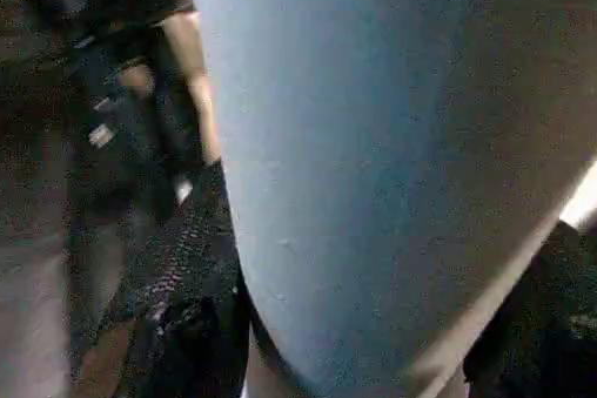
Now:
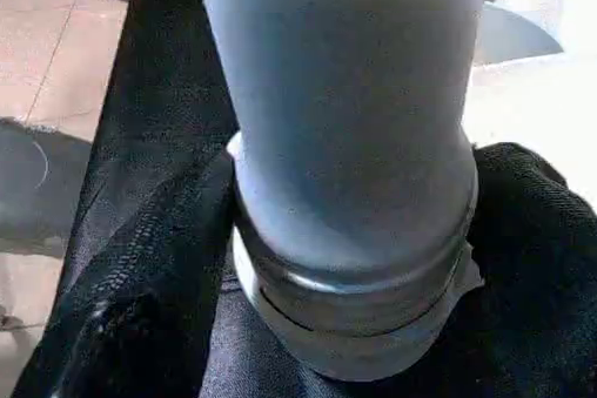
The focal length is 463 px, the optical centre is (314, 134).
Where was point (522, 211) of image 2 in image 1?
on the gripper
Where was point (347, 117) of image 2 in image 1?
moved
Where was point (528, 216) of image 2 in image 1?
on the gripper
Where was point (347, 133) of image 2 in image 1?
moved
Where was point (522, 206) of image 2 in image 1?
on the gripper
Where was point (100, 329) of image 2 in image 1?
on the gripper
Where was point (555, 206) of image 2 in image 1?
on the gripper
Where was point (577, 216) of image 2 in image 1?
on the gripper
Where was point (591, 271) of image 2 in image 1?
on the gripper
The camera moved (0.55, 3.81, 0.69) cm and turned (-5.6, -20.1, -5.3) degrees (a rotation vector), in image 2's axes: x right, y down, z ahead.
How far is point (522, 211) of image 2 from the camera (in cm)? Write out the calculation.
In image 1: it moves with the camera, so can't triangulate
Depth by eye ≈ 7.8 cm
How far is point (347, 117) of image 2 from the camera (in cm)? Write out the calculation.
In image 1: it moved, so can't triangulate
Depth by eye ≈ 6.4 cm
